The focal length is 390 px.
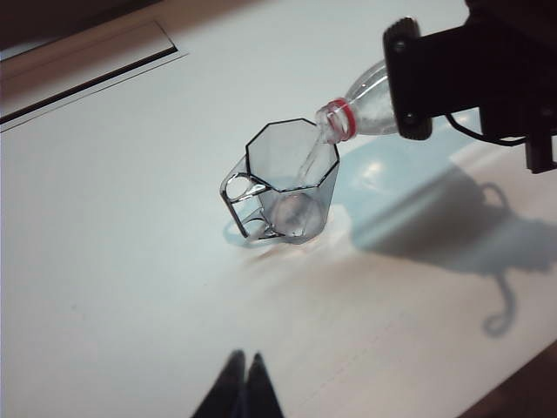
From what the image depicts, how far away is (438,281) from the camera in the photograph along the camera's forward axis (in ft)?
1.217

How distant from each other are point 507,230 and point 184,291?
0.324 metres

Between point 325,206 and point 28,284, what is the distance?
30.6 centimetres

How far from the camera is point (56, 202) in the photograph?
0.450 m

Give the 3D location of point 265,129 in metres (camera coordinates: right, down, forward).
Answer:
(-0.018, -0.071, 0.347)

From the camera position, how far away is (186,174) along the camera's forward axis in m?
0.459

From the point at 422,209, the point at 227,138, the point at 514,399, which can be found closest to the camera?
the point at 514,399

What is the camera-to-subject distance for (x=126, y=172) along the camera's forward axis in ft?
1.529

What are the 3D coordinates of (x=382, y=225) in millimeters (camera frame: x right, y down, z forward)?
(99, 16, 406)

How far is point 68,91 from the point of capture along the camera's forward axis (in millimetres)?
550

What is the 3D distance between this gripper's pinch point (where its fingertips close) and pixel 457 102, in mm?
226

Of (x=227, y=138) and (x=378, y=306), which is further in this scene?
(x=227, y=138)

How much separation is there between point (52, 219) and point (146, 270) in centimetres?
13.5

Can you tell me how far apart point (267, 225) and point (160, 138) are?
0.649 ft

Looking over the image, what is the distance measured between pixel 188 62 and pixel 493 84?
0.439 m

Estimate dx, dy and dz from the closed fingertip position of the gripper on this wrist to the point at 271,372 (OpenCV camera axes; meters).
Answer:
(-0.003, 0.101, 0.244)

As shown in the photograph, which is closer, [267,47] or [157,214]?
[157,214]

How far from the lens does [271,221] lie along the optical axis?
0.377 meters

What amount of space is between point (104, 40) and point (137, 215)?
338 millimetres

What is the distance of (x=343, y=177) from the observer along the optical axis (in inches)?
17.42

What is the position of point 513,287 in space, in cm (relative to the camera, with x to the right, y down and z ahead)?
(20.8, 7.1, 36.4)

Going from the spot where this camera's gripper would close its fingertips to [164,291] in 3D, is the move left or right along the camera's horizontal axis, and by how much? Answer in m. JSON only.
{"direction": "left", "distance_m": 0.109}

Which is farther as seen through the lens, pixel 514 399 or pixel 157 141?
pixel 157 141

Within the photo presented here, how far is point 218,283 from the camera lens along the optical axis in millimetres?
384

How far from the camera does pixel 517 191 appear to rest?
418 mm

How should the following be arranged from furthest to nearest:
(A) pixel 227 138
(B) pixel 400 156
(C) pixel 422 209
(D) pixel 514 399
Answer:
(A) pixel 227 138 → (B) pixel 400 156 → (C) pixel 422 209 → (D) pixel 514 399

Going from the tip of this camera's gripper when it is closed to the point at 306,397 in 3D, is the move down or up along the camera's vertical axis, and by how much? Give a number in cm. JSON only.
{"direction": "down", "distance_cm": 11.6}
